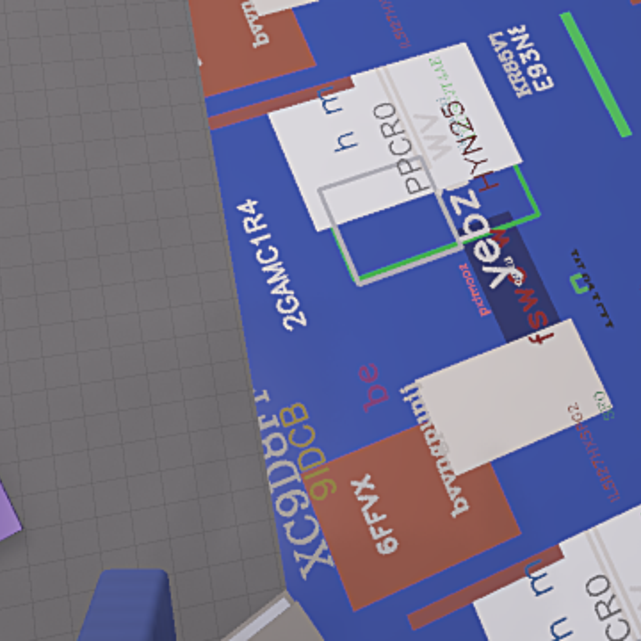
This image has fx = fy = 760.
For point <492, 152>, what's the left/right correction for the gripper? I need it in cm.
My estimate is 4.9 cm right.
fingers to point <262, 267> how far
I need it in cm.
Looks like 18.6 cm.
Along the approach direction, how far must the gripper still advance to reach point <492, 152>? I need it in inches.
About 8.7 in, forward only.
